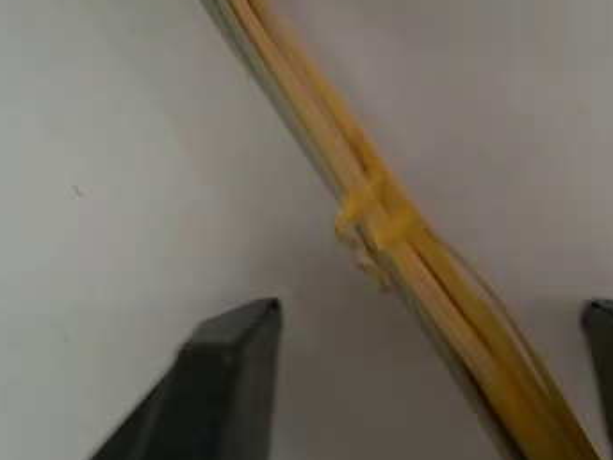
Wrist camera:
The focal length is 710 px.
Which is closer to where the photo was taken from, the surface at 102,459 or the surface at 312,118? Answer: The surface at 102,459
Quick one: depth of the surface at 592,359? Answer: About 9 cm
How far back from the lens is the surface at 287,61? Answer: About 11 cm
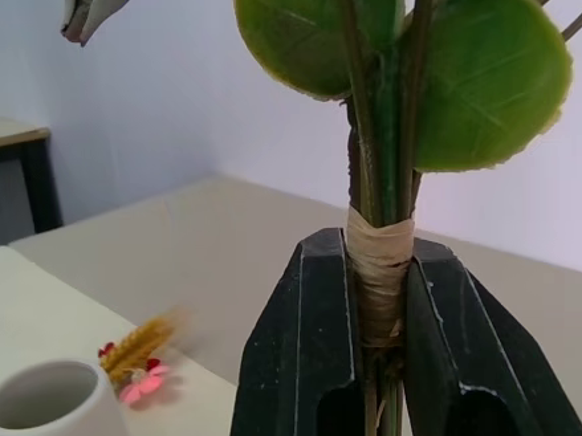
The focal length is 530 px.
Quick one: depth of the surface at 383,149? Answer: About 7 cm
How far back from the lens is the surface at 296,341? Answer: About 6 cm
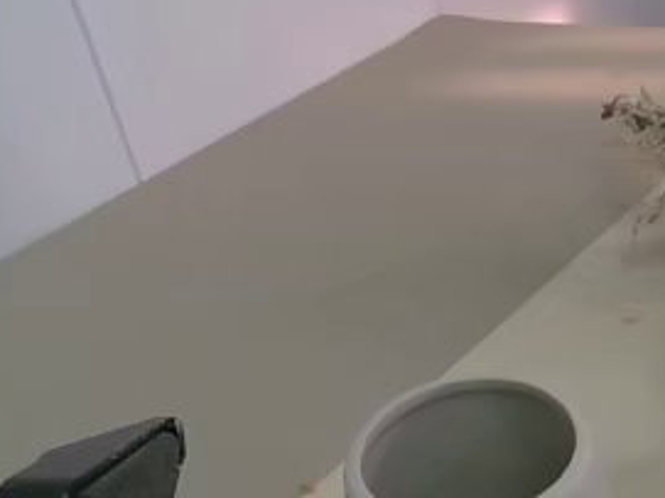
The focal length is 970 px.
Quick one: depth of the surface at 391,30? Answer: About 98 cm
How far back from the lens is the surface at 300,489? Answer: About 43 cm
